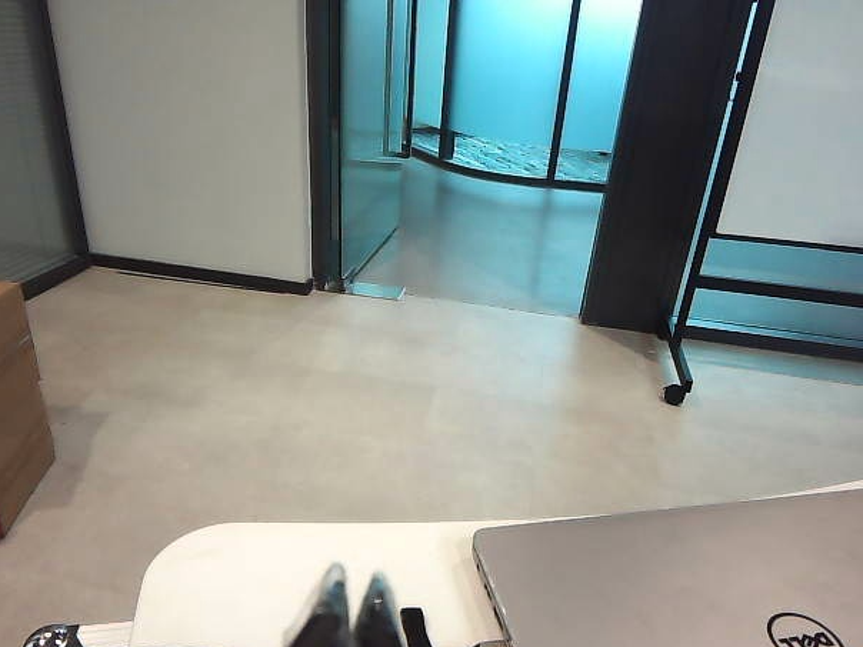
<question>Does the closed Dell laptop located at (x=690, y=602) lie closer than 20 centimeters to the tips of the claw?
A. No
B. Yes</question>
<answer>A</answer>
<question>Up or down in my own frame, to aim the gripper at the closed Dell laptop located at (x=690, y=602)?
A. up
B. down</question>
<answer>B</answer>
